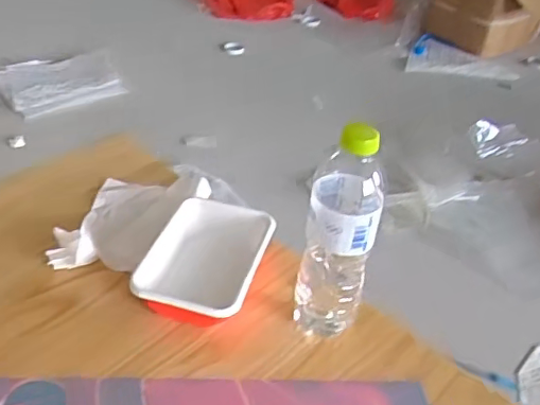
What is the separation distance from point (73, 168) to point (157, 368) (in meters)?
0.340

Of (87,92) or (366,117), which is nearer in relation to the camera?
(87,92)

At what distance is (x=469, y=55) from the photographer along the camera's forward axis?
201.1 centimetres

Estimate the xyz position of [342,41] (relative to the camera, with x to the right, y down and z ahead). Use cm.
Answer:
(26.9, -60.1, 224.6)

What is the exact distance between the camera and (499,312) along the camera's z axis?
4.526 feet

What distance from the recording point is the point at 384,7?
7.733 ft

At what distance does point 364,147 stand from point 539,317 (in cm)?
101.7

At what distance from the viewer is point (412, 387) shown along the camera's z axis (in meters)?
0.568

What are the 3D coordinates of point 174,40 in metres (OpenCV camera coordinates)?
(-0.411, -0.696, 2.564)

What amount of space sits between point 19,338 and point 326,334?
1.001 feet

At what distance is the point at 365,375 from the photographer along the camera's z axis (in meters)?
0.599

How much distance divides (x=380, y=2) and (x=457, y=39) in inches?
15.91

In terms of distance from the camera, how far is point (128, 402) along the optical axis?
533mm

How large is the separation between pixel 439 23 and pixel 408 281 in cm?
101.5

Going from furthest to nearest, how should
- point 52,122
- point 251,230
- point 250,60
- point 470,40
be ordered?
point 250,60 > point 470,40 > point 52,122 > point 251,230

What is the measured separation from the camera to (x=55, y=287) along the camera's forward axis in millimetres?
642

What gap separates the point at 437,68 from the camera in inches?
78.72

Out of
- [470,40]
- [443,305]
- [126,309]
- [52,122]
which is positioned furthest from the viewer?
[470,40]

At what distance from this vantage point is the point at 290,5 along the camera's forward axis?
2.314 metres

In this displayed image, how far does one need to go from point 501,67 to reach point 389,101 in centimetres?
38.1

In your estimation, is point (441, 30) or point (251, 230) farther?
point (441, 30)

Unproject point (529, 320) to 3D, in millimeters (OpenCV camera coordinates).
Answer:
(570, 260, 1332)

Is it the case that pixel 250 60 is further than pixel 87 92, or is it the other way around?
pixel 250 60
